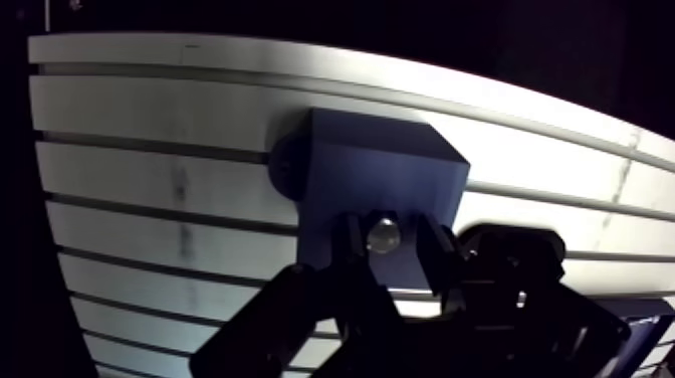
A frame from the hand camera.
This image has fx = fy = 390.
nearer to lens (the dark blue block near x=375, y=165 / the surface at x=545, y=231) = The dark blue block near x=375, y=165.
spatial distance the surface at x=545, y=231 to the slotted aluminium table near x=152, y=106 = 30.2 centimeters.
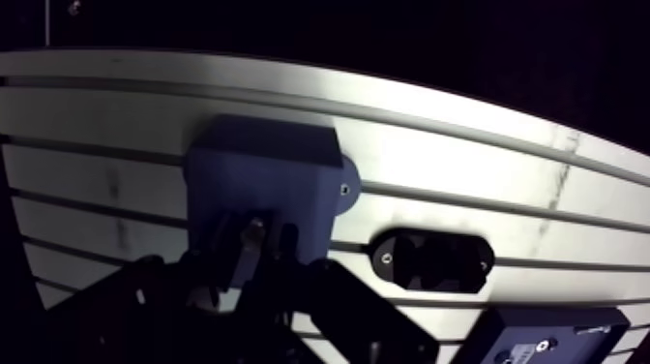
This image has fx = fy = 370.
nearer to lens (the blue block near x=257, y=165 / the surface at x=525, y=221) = The blue block near x=257, y=165.
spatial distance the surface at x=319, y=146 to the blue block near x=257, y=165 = 3.9 centimeters.
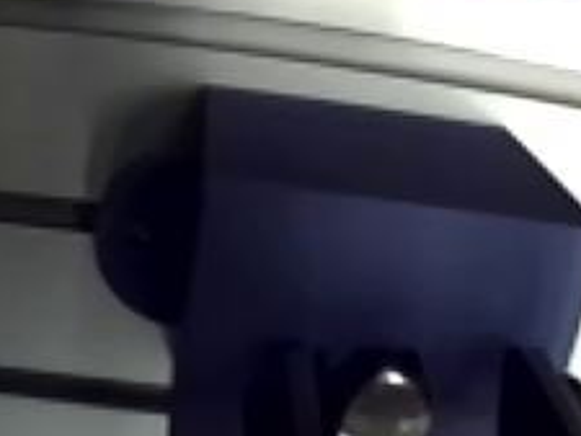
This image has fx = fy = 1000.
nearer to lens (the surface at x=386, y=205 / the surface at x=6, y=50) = The surface at x=386, y=205.
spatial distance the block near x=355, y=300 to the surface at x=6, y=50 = 10.8 centimeters.
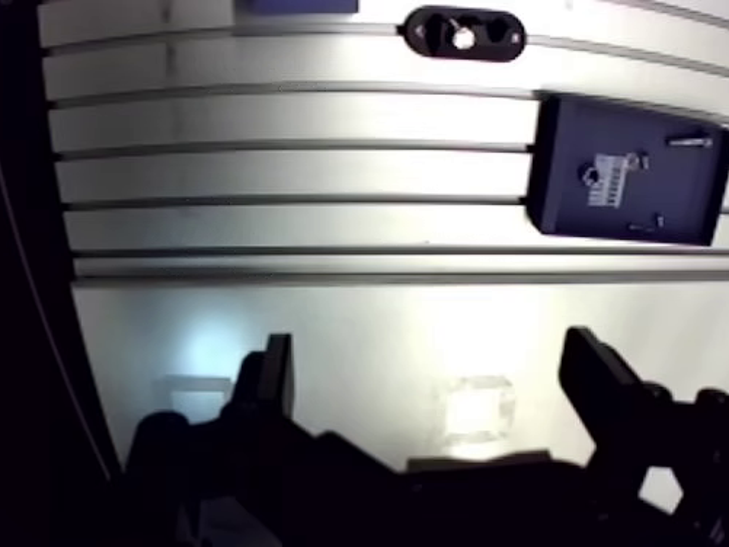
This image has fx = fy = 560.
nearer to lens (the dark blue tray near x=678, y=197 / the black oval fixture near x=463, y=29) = The black oval fixture.
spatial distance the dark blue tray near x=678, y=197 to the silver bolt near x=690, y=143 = 6.1 centimeters.
